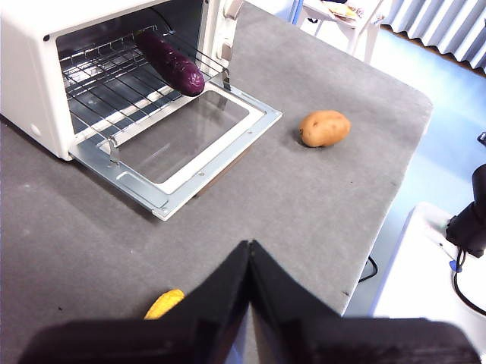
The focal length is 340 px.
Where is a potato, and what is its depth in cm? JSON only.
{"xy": [323, 128], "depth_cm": 57.7}
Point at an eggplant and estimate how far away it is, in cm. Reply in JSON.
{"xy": [179, 72], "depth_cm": 47.9}
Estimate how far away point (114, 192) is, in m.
0.465
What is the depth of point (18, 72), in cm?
37.2
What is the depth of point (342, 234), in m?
0.499
